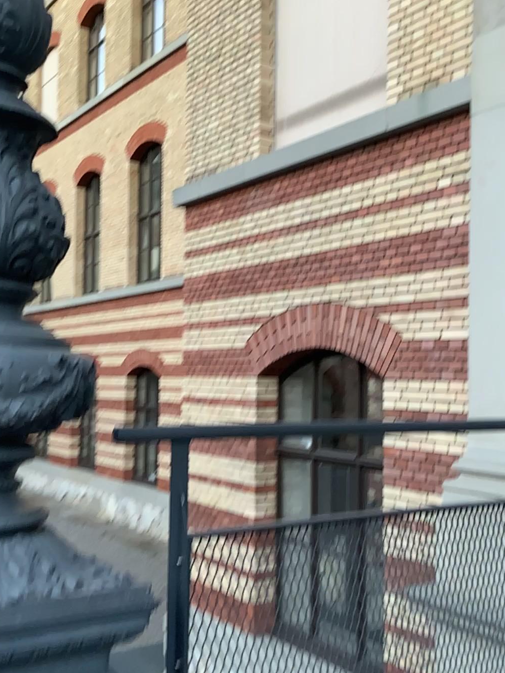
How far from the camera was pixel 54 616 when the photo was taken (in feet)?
3.99

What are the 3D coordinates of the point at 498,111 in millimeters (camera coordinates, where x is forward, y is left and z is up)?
(4760, -1484, 1357)

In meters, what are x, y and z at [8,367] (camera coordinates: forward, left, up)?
(1.24, 0.37, -0.05)

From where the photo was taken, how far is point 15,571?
1.26m

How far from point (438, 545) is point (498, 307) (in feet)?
9.86

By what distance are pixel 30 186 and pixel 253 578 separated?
0.89 meters

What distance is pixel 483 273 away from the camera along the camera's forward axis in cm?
479

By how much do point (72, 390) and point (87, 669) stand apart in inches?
17.5

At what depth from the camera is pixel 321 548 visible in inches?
69.7

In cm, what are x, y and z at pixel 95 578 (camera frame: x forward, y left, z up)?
(130, 25, -39)

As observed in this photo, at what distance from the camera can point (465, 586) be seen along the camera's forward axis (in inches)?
79.4

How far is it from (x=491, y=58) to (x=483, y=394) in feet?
6.70

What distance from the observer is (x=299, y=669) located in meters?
1.72

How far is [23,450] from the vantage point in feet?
4.36

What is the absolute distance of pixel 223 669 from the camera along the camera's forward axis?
162 centimetres

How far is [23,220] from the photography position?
131 cm
